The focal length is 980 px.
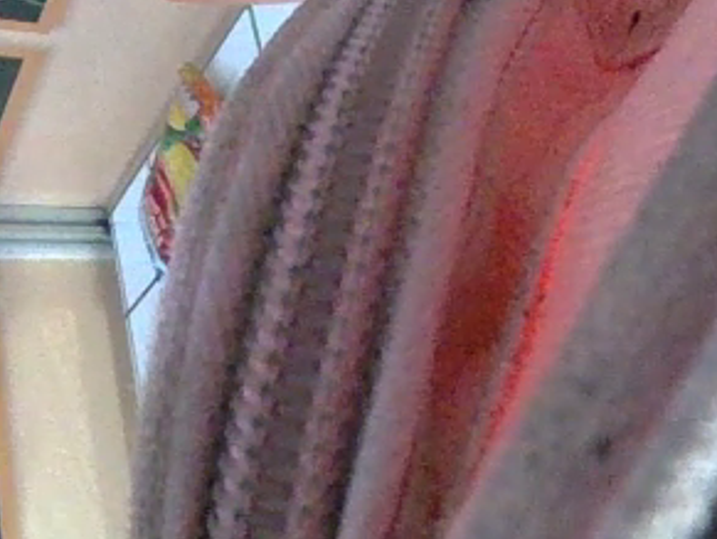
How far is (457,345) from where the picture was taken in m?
0.079

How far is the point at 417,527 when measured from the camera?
7.5 centimetres

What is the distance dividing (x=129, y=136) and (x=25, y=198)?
0.137 m

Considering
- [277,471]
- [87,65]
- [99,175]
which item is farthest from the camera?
[99,175]

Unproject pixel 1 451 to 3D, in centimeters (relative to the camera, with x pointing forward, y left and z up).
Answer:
(81.9, 31.3, -16.0)

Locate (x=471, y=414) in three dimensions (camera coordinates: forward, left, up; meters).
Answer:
(0.078, -0.009, -0.012)

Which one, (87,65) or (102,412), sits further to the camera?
(102,412)

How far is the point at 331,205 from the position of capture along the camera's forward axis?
0.258 ft

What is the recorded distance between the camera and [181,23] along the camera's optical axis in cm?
69.9

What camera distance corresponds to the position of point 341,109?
0.265 ft

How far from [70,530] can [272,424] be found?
32.03 inches

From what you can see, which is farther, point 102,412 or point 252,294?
point 102,412

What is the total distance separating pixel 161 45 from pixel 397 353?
26.90 inches

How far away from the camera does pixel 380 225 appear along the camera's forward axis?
0.252 feet

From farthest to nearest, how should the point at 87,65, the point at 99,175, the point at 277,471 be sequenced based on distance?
the point at 99,175
the point at 87,65
the point at 277,471

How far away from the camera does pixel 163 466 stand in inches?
3.09

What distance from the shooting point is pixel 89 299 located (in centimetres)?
92.4

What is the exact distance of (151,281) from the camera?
785mm

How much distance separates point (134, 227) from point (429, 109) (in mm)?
765

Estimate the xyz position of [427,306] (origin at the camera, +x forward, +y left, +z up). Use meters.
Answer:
(0.077, -0.005, -0.003)

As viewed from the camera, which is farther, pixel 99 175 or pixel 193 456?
pixel 99 175

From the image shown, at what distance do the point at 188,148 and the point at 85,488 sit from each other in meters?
0.356
